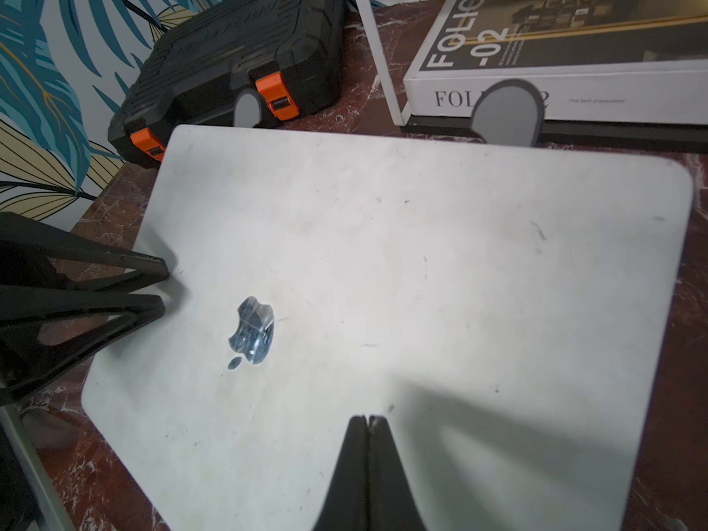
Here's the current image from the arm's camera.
**What's the distance from my viewpoint to the point at column 401, row 446?**
11.0 centimetres

**Tell which is farther away: the laptop lid seen at column 408, row 276 or the point at column 351, row 103.**
the point at column 351, row 103

**Camera-wise, the point at column 88, row 80 or the point at column 223, row 490, which is closer?**
the point at column 223, row 490

**camera to the point at column 47, row 443 distance pls**
34.4 centimetres

